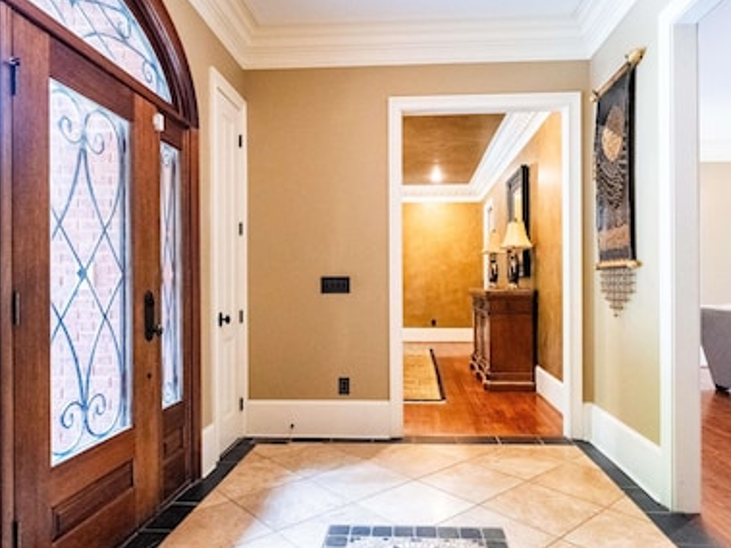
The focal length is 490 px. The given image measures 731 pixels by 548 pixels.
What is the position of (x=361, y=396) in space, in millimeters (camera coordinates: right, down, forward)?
(-16, 873, 3444)

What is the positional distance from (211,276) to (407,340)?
638 cm

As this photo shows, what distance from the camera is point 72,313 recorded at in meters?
1.86

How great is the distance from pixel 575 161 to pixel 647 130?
0.84m

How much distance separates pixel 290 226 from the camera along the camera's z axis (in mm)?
3523

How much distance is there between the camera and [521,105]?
133 inches

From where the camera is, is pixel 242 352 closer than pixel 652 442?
No

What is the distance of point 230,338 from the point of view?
10.8ft

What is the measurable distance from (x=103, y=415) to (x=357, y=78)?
265 cm

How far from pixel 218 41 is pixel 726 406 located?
491 centimetres

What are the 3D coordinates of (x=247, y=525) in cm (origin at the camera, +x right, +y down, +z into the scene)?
(-52, 114, 221)

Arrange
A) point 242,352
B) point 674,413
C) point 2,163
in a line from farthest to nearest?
point 242,352
point 674,413
point 2,163

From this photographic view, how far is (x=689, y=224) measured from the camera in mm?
2235

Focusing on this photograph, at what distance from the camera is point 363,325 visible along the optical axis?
3462 mm

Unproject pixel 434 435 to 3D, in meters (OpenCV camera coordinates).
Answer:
(0.51, 1.15, 3.43)

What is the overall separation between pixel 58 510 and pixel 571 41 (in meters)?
3.80

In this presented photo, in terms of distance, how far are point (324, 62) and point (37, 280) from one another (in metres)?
2.51

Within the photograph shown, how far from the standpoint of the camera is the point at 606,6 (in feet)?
9.47

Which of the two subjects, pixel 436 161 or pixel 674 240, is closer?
pixel 674 240

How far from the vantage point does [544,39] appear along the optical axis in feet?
10.9

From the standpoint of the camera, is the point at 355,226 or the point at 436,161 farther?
the point at 436,161

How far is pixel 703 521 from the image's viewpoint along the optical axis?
6.94 feet

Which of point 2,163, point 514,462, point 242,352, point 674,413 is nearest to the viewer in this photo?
point 2,163
